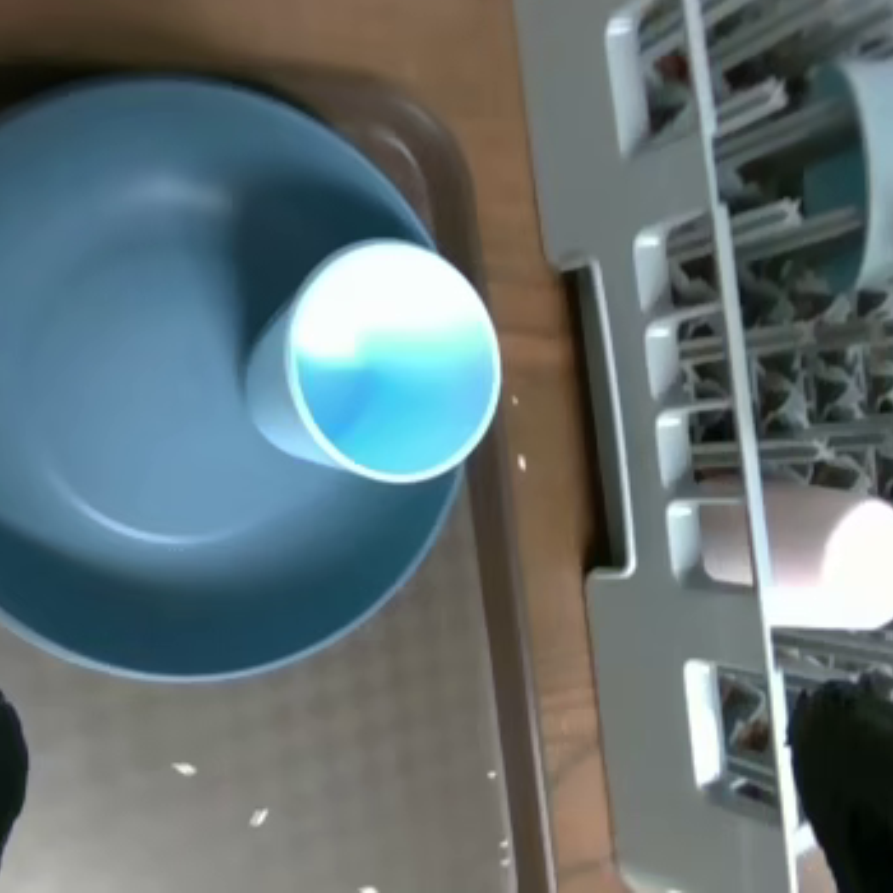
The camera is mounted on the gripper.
[request] Does the distance from the fingertips to the brown tray at pixel x=363, y=787, in a straight line, come to more than 70 centimetres?
[reply] No
[request] As pictured, are the gripper fingers to the left or the right of the glossy blue plate at pixel x=126, y=220?
[reply] right
